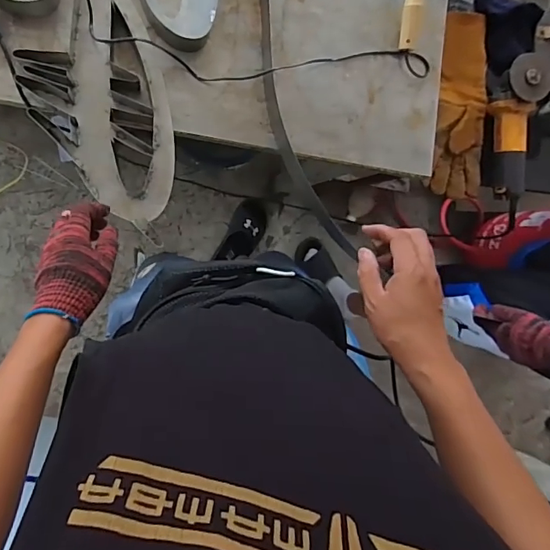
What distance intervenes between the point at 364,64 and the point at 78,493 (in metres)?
0.748

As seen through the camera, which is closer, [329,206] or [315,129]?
[315,129]

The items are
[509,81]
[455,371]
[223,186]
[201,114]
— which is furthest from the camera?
[223,186]

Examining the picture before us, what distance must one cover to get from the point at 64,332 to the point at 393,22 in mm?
709

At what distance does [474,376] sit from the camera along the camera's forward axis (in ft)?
5.785

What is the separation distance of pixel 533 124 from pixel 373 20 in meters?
0.550

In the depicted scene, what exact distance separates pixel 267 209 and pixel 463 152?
2.171ft

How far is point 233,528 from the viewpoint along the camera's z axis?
233 mm

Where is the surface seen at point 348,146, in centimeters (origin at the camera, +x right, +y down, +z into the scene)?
(11.9, -22.0, 76.7)

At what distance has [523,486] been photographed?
0.451 meters

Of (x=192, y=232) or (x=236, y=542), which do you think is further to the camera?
(x=192, y=232)

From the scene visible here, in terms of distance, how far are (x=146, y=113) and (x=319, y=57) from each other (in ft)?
0.990

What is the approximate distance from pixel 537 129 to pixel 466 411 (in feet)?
2.941

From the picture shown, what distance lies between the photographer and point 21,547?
21.0cm

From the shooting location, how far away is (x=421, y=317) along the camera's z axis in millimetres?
486

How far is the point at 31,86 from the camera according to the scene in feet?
1.980

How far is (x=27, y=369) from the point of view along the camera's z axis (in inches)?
17.31

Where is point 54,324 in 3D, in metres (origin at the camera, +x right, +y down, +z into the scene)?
(-0.228, 0.048, 0.463)

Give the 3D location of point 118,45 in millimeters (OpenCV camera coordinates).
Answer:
(-243, -359, 641)

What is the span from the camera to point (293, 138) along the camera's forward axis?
745 millimetres

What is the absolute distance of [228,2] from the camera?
69.7 centimetres

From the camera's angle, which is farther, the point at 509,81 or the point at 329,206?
the point at 329,206

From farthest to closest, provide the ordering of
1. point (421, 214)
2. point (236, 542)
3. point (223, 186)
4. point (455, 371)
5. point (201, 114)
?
point (421, 214), point (223, 186), point (201, 114), point (455, 371), point (236, 542)
